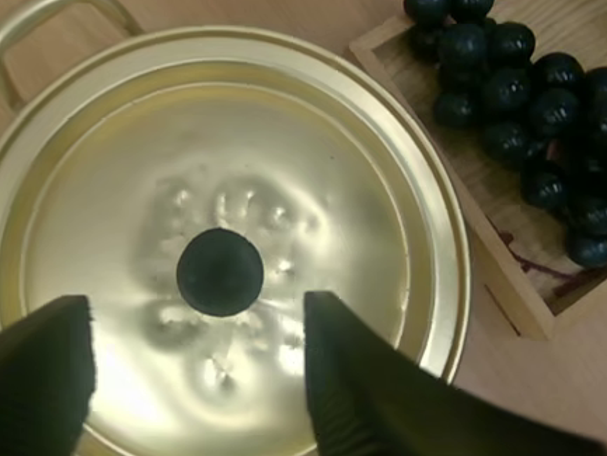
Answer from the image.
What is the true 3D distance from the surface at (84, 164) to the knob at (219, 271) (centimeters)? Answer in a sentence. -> Measured in 3D, the distance from the surface at (84, 164) to the knob at (219, 271) is 6.7 cm.
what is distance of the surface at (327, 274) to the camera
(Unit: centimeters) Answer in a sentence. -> As far as I can tell, the surface at (327, 274) is 19.0 cm from the camera.
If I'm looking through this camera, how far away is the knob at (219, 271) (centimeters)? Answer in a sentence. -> The camera's distance to the knob at (219, 271) comes out to 15.7 cm.
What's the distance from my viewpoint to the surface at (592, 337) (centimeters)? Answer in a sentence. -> In this image, the depth of the surface at (592, 337) is roughly 28.2 cm.
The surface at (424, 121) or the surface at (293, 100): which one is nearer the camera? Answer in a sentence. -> The nearer to the camera, of the surface at (424, 121) and the surface at (293, 100), is the surface at (293, 100).
